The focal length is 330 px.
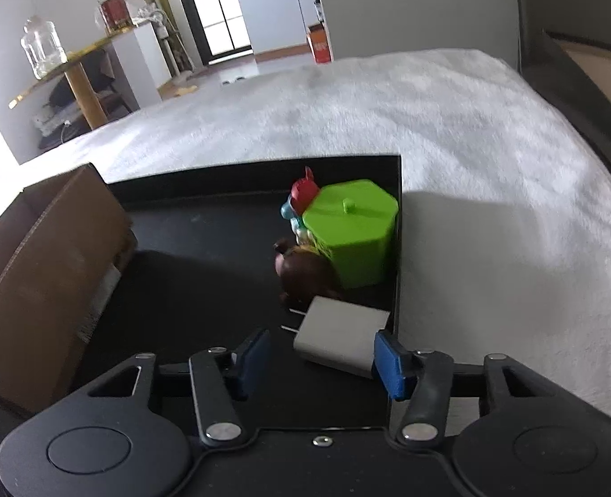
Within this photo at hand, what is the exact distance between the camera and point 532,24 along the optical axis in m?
0.432

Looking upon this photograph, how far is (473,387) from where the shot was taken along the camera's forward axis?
7.8cm

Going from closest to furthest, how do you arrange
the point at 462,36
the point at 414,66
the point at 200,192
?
1. the point at 200,192
2. the point at 414,66
3. the point at 462,36

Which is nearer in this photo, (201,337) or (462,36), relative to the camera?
(201,337)

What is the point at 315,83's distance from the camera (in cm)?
51.2

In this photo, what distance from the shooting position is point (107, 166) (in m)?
0.505

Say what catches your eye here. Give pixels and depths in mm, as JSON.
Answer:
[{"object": "red hat", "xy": [298, 205], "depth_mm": 207}, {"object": "white charger", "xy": [340, 337], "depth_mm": 169}, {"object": "green hexagonal box", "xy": [349, 229], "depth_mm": 183}]

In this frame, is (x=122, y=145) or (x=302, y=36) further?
(x=302, y=36)

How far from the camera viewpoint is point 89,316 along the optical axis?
8.73 inches

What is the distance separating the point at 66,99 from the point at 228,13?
1.992 meters

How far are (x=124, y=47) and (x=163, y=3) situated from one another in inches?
65.53

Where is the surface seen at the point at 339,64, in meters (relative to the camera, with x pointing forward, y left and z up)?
(0.561, -0.061, 0.350)

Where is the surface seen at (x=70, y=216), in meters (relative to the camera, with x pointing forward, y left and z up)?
(0.207, 0.181, 0.025)

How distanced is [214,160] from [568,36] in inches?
25.41

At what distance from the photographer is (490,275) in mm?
188

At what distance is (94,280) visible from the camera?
22.6 cm

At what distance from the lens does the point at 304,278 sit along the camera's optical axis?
0.195 meters

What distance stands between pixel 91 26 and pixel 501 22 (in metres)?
2.093
